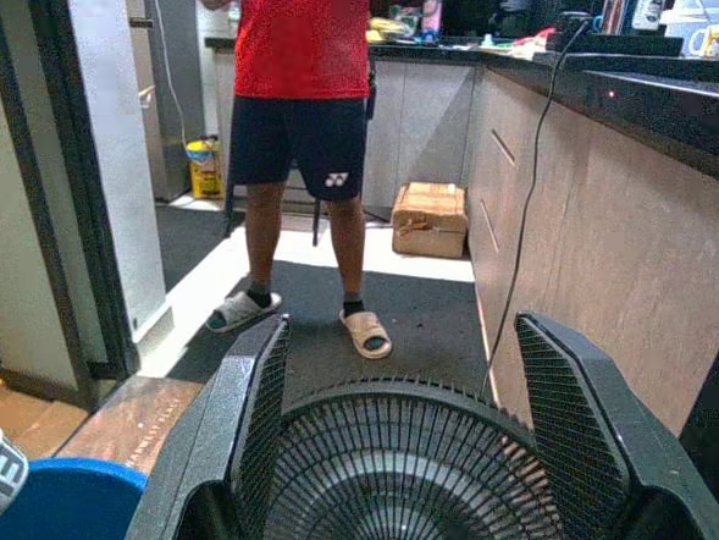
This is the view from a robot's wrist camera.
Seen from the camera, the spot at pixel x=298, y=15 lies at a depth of 113 centimeters.
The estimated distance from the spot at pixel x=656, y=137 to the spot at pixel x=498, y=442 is 37 centimeters.
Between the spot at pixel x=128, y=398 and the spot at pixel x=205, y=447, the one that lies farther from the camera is the spot at pixel x=128, y=398.
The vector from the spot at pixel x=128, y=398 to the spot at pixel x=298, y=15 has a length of 100 centimeters.
